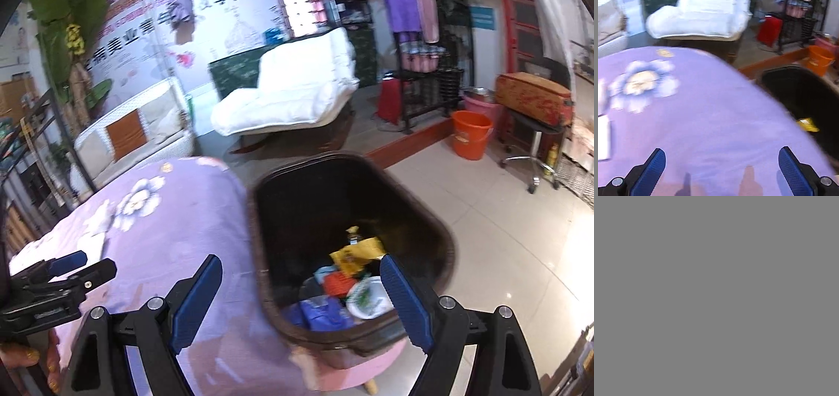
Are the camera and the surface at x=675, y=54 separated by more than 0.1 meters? yes
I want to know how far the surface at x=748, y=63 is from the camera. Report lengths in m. approx. 1.3 meters
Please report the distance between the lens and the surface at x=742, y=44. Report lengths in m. approx. 1.6 meters
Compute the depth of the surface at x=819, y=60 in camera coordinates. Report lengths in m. approx. 1.3 meters
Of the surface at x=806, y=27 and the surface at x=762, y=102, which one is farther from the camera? the surface at x=806, y=27
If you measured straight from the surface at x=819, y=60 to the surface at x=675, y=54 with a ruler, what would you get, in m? approx. 1.5 meters
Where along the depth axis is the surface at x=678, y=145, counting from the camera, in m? approx. 0.2 meters
